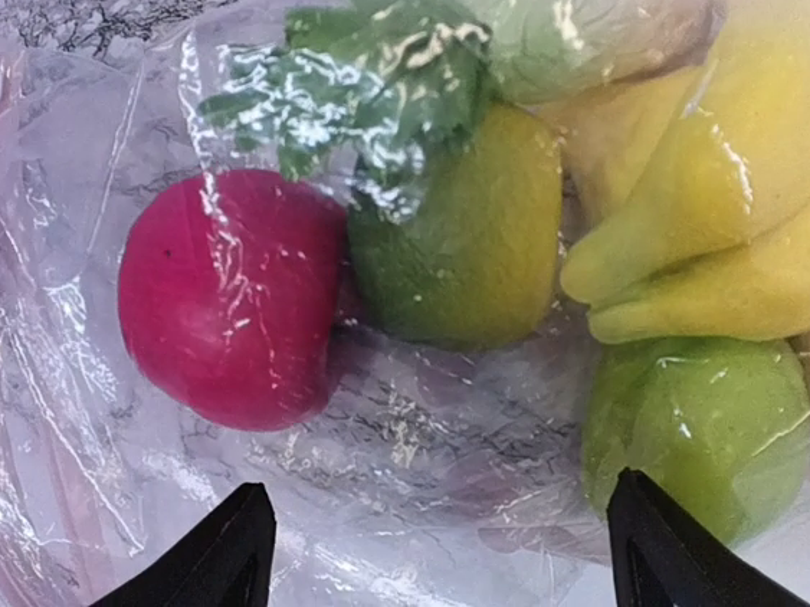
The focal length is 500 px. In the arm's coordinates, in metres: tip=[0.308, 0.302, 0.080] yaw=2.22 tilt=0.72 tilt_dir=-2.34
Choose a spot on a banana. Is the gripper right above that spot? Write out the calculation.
Banana: at (748, 150)
Spot straight below the gripper: (465, 456)
Gap right in the image ≈ 0.059 m
Gap up in the image ≈ 0.064 m
Image right, in the arm's axes = (cos(yaw), sin(yaw)) = (cos(2.22), sin(2.22)) = (-0.605, 0.797)
Image up, in the arm's axes = (-sin(yaw), cos(yaw)) = (-0.797, -0.605)
Move = gap right × image right + gap up × image up = 0.059 × (-0.605, 0.797) + 0.064 × (-0.797, -0.605) = (-0.087, 0.008) m
New position = tip + move = (0.308, 0.302) + (-0.087, 0.008) = (0.221, 0.310) m
Distance to move = √((-0.087)² + 0.008²) = 0.087 m
Lined up (within 0.02 m)? 0.087 ≥ 0.02, so no
